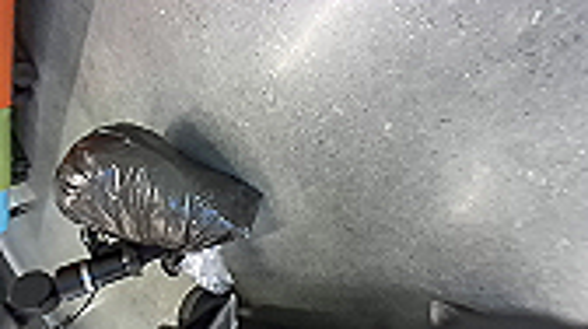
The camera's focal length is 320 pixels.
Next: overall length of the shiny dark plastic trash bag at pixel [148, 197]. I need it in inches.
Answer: 12in
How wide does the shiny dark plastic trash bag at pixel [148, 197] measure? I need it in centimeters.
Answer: 16cm
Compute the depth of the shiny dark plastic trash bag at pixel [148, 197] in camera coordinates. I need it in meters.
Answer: 0.50m
